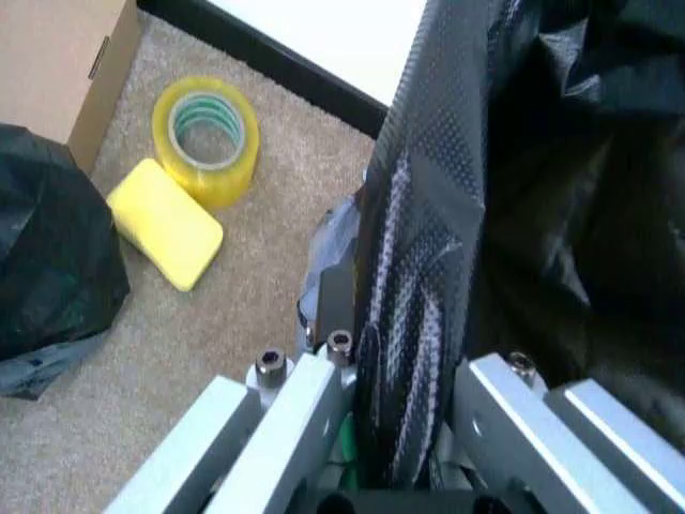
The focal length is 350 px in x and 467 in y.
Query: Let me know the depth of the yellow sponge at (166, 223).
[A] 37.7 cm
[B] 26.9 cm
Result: A
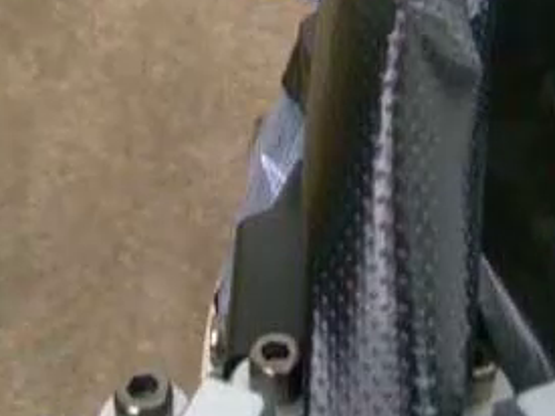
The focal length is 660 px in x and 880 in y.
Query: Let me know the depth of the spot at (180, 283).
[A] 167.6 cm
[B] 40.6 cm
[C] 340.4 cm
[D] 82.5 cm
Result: B
